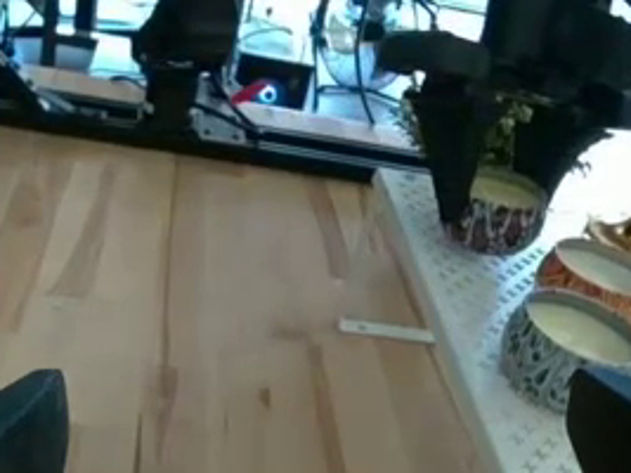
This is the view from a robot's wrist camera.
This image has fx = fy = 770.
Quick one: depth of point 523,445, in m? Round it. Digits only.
0.33
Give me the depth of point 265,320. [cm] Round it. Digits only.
59
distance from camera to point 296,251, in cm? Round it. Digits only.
69
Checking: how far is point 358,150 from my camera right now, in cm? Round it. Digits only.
89
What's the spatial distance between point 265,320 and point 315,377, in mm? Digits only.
68
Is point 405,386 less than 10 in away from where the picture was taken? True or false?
False.
